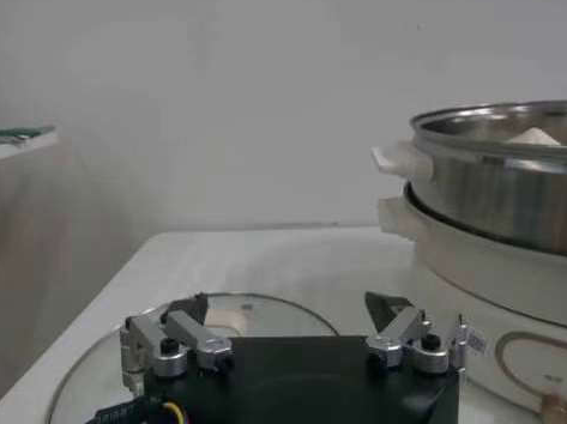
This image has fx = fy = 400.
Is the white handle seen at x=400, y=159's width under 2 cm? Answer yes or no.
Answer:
no
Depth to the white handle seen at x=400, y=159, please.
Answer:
I'd estimate 348 mm.
